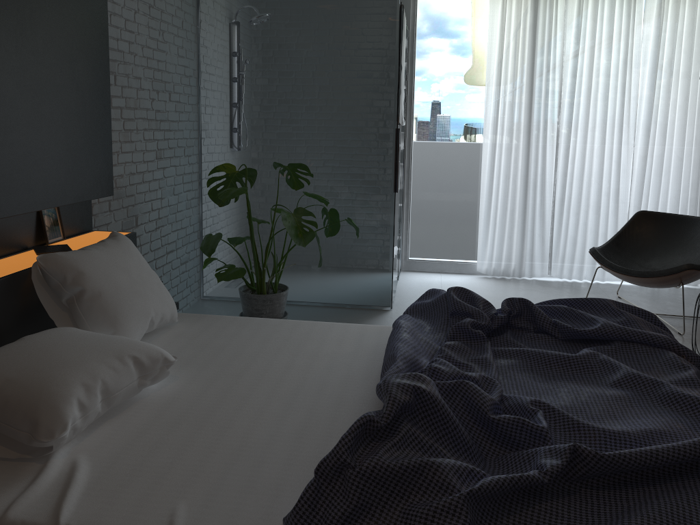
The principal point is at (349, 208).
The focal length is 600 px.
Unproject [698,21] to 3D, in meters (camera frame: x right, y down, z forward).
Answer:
(2.78, -1.49, 4.81)

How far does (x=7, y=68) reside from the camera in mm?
2072

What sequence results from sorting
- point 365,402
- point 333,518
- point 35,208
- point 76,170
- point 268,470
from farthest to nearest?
1. point 76,170
2. point 35,208
3. point 365,402
4. point 268,470
5. point 333,518

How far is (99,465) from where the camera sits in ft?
4.84

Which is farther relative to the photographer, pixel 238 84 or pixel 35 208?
pixel 238 84

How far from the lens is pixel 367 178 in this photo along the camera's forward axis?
417 centimetres

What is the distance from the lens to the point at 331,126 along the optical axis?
4.15 metres

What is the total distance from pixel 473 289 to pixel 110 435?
362 centimetres

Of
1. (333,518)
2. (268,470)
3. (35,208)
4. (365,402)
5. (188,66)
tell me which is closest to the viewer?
(333,518)

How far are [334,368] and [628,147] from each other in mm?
3861

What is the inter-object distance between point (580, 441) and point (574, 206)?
390 centimetres

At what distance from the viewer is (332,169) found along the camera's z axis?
419cm

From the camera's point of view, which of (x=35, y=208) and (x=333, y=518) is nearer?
(x=333, y=518)

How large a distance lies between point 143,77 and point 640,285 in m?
3.43

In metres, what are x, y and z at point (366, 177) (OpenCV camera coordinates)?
(0.12, -0.22, 4.16)

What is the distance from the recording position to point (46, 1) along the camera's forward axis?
2261 millimetres

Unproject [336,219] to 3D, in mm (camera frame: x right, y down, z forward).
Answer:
(-86, 67, 3875)

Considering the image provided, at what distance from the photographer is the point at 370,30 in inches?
159

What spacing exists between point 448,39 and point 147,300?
3.78m

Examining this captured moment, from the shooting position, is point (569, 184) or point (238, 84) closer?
point (238, 84)

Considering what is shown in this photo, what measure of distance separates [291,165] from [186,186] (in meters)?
0.86

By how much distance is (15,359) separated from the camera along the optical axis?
65.3 inches

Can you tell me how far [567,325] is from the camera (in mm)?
2073
